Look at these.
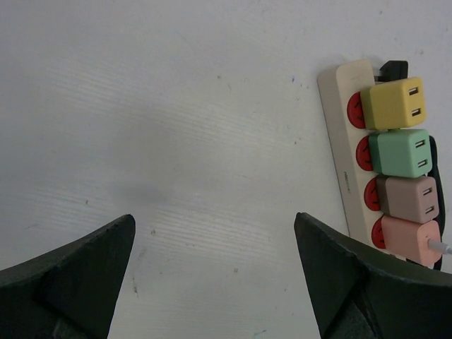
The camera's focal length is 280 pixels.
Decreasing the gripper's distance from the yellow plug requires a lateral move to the right.
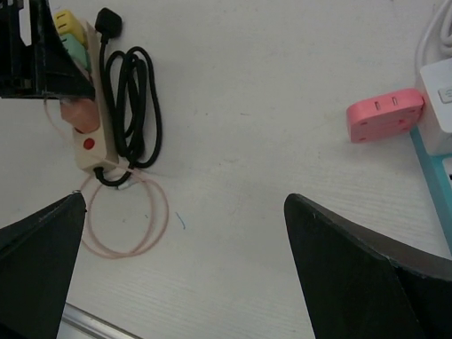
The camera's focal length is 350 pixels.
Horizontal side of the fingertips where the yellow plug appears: left
